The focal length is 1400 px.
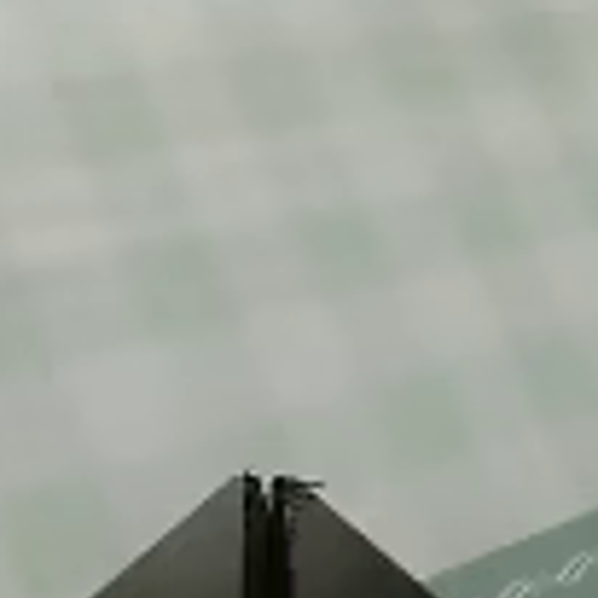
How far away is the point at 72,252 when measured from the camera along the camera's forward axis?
52.2 cm

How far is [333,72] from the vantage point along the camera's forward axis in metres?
0.622

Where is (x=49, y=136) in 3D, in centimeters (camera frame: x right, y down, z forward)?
(-9.6, -6.3, 53.6)

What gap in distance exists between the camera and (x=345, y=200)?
597mm

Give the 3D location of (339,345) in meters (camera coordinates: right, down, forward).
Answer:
(0.016, 0.019, 0.565)

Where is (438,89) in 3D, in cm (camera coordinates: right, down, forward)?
(6.4, -9.7, 64.7)

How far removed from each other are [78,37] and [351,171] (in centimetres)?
13.0

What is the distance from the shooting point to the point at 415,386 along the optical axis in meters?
0.576

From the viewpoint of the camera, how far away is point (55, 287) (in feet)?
1.683

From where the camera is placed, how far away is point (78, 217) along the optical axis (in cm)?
52.9

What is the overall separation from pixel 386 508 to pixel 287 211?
0.423ft

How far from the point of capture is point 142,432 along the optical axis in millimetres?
507

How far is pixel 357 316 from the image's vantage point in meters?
0.575

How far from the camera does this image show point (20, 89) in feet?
1.760

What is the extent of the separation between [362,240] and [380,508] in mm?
117

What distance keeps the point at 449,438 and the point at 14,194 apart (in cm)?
20.1

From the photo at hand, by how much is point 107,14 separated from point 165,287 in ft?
0.392

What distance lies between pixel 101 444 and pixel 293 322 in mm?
101
